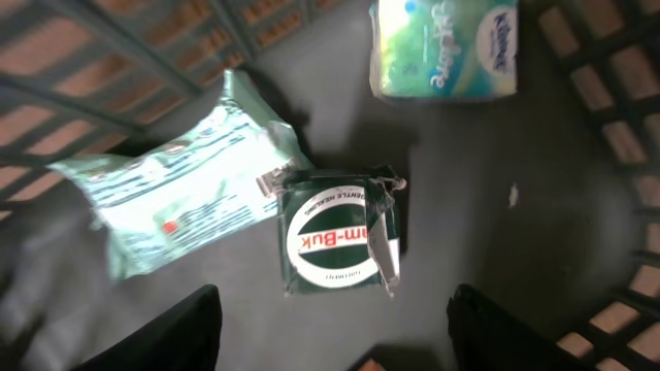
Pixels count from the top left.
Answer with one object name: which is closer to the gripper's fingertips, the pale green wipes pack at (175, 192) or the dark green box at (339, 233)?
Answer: The dark green box
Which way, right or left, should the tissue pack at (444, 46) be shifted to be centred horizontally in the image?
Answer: Left
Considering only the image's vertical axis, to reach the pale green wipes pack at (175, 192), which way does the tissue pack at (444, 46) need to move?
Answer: Down
